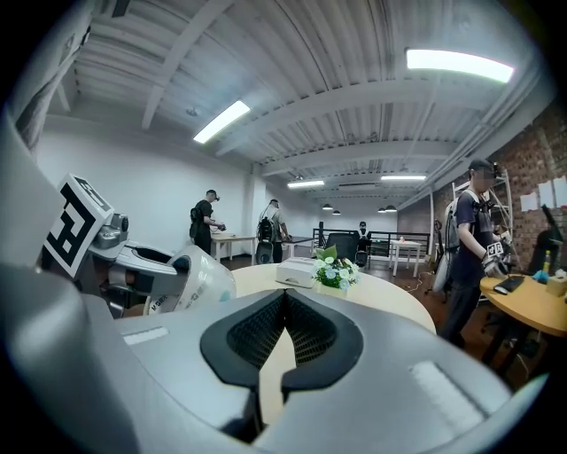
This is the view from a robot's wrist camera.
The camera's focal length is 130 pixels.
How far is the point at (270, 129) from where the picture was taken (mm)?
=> Roughly 1992mm from the viewpoint.
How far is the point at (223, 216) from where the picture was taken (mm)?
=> Roughly 3296mm from the viewpoint.
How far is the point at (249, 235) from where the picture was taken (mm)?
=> Roughly 3831mm from the viewpoint.
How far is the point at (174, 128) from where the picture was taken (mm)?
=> Roughly 1934mm from the viewpoint.
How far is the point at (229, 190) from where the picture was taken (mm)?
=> Roughly 3375mm from the viewpoint.
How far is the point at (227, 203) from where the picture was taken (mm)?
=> Roughly 3357mm from the viewpoint.
